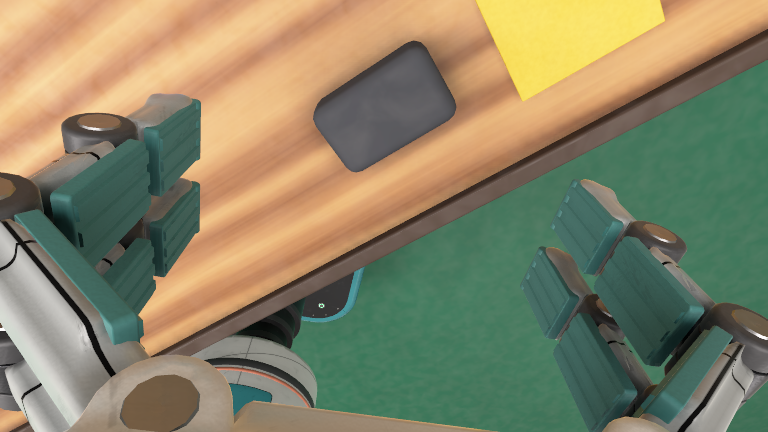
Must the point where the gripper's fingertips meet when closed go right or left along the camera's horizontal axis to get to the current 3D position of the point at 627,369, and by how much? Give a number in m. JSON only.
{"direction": "right", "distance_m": 0.066}

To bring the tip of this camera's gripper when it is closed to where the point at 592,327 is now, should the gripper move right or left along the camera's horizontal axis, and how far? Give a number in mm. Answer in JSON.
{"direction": "right", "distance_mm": 61}

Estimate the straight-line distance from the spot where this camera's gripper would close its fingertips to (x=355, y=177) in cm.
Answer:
36.6

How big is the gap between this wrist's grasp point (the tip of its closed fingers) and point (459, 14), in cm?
34.1

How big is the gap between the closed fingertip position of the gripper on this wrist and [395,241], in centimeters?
39.0

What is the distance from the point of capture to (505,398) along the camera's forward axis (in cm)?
192.4

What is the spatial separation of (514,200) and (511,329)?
0.585 m

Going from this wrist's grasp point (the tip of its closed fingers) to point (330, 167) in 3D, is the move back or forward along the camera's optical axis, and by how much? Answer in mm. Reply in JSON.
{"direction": "forward", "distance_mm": 355}

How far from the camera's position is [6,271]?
0.065 meters

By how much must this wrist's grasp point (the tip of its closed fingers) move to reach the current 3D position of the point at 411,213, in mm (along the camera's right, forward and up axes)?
(35, 389, -1)

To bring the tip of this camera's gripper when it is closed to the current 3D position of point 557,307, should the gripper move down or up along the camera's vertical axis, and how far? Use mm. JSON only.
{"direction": "down", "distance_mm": 34}

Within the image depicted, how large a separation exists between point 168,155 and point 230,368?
0.742 metres

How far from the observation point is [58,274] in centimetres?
6.2

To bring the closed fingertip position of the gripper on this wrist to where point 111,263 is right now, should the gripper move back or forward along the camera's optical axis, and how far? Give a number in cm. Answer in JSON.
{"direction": "back", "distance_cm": 4.5}

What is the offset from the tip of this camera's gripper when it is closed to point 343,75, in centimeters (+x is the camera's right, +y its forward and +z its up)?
(-4.1, 30.2, 14.2)

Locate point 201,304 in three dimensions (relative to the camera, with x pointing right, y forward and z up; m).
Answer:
(-0.257, 0.612, -0.125)

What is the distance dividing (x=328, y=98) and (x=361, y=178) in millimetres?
114

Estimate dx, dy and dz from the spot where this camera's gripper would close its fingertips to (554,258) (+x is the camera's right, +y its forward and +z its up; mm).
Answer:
(60, 2, -19)

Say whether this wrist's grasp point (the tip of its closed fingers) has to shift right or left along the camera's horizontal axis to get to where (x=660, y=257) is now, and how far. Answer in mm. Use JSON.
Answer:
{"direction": "right", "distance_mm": 70}

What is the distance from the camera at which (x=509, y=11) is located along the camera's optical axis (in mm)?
418
